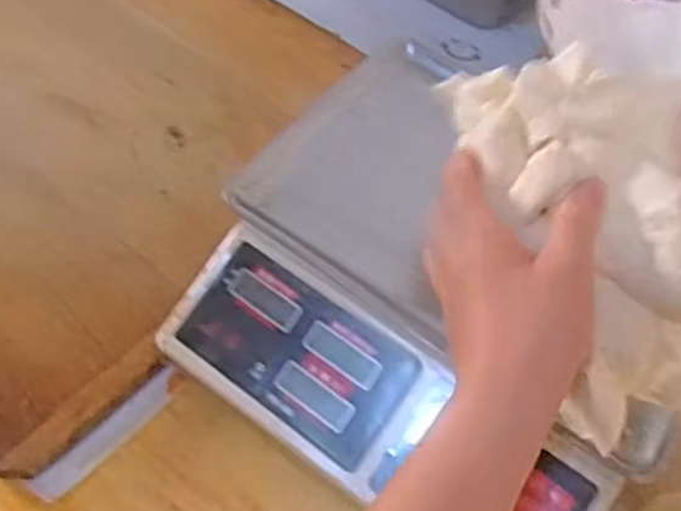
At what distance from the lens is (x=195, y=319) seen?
0.591m

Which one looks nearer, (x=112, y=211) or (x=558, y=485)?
(x=558, y=485)

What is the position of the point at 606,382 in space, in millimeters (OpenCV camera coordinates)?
(139, 65, 435)

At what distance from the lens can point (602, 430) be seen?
433mm

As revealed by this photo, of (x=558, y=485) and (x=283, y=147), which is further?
(x=283, y=147)

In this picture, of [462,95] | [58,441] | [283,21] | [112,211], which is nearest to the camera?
[462,95]

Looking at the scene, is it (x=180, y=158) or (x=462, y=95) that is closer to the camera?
(x=462, y=95)

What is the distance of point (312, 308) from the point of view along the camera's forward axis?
57.7cm

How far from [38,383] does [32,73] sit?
12.73 inches

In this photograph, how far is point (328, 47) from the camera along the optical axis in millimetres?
776

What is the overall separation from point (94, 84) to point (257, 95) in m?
0.155

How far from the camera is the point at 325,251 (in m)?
0.556

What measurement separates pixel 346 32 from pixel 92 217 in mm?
354

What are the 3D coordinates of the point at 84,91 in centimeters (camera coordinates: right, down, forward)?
(-23.9, -15.4, 74.8)

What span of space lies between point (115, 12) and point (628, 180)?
23.11 inches

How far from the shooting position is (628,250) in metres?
0.404

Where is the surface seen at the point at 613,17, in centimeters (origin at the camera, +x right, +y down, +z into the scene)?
(27.1, -23.8, 79.7)

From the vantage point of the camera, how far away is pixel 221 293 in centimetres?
59.1

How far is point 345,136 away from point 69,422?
0.286 meters

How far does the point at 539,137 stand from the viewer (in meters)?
0.415

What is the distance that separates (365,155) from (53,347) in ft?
0.883

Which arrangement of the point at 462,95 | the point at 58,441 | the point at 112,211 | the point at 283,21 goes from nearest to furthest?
the point at 462,95 < the point at 58,441 < the point at 112,211 < the point at 283,21

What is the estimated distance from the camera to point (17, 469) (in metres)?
0.561
